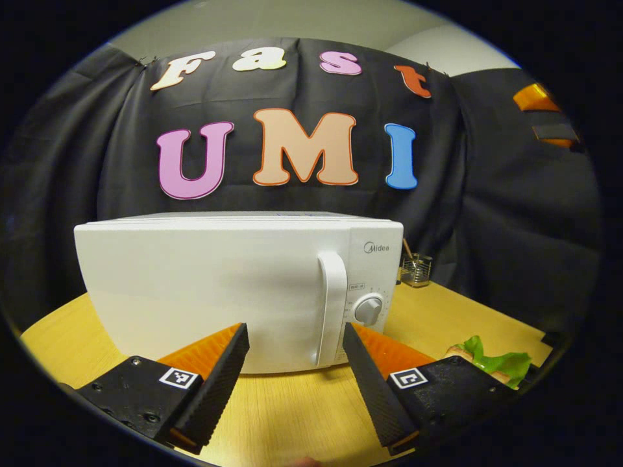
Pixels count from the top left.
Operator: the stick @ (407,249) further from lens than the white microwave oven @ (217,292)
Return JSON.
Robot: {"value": true}
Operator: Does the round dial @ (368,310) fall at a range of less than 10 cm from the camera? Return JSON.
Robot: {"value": false}
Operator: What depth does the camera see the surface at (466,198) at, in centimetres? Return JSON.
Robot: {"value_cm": 75.1}
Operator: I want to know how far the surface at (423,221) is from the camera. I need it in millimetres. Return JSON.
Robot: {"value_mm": 739}
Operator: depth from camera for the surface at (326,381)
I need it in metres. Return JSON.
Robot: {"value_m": 0.207}
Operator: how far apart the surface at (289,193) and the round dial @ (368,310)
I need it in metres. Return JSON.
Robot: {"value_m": 0.493}
